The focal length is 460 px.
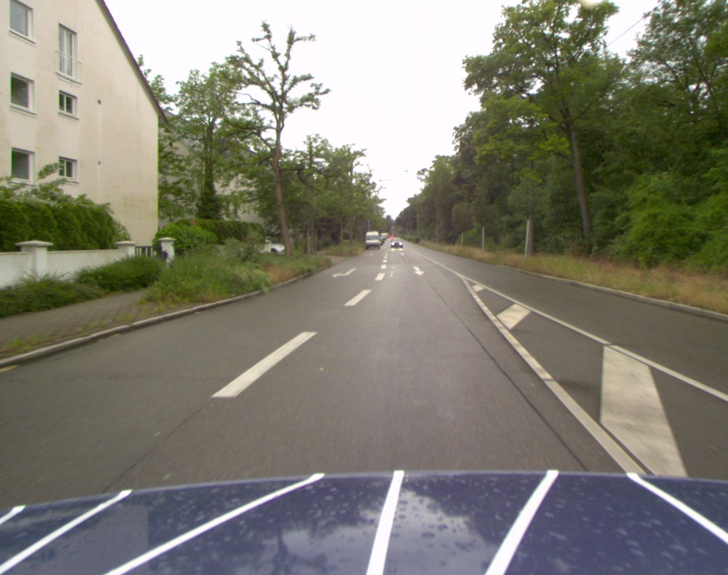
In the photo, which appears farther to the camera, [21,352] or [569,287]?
[569,287]

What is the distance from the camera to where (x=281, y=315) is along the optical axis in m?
10.2

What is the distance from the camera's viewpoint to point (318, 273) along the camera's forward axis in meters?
20.2

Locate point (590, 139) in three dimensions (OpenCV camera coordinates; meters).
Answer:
(20.44, -13.26, 38.26)

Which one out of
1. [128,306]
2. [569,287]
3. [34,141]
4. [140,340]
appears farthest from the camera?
[34,141]

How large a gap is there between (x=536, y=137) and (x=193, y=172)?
24.1m

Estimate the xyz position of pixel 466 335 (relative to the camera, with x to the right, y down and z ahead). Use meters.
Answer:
(1.73, 0.78, 7.52)

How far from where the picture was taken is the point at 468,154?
186ft

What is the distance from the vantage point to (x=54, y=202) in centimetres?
1360

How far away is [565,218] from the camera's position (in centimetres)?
3279

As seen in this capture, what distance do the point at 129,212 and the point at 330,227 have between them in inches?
1515

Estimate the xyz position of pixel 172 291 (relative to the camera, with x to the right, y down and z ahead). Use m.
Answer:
(-4.44, 0.04, 11.19)

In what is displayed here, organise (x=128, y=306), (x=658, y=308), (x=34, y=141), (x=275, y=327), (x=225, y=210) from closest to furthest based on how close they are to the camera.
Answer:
(x=275, y=327), (x=658, y=308), (x=128, y=306), (x=34, y=141), (x=225, y=210)

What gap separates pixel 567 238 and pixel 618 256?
12.0 m

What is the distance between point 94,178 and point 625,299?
21232 mm

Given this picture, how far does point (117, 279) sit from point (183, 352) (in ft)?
24.0

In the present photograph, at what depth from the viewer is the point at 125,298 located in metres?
13.3

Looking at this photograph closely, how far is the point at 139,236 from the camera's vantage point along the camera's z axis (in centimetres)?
2350

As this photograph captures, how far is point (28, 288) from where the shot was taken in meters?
10.8

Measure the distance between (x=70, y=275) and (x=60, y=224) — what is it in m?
1.41

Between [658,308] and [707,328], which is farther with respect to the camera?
[658,308]

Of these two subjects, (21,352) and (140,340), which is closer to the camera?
(21,352)

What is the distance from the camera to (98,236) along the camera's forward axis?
14.1 meters
